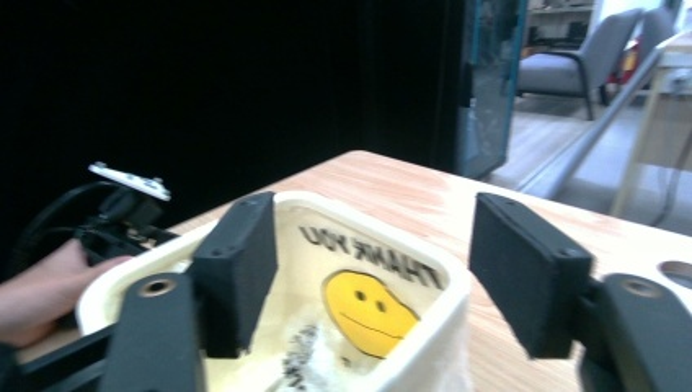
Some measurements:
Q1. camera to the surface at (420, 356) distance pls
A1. 14.2 centimeters

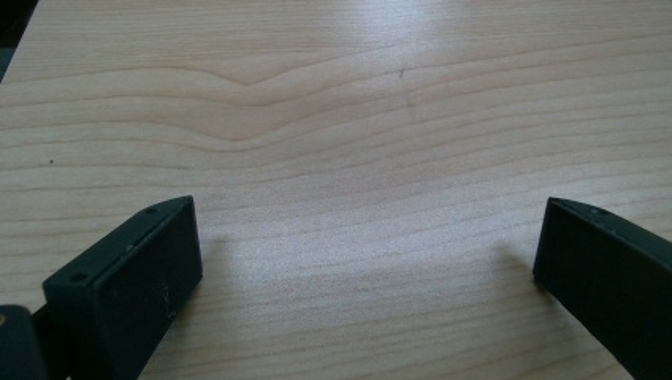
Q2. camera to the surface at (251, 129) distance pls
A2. 12.4 centimeters

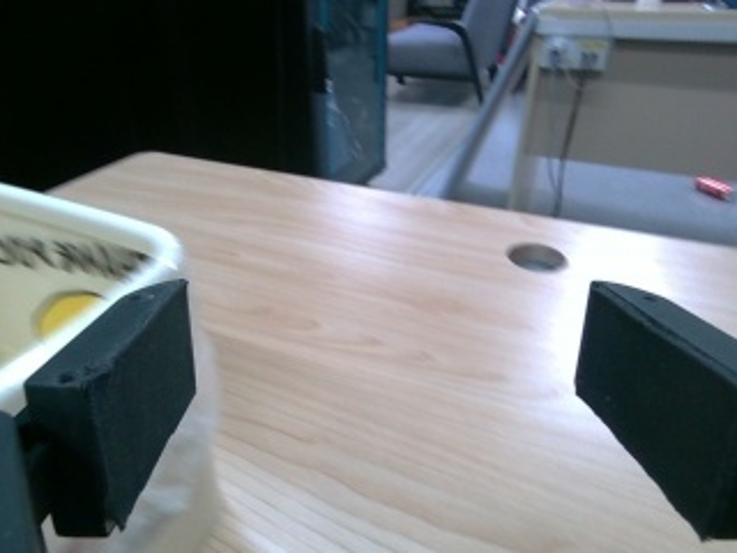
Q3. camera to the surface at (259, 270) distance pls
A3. 43.1 centimeters

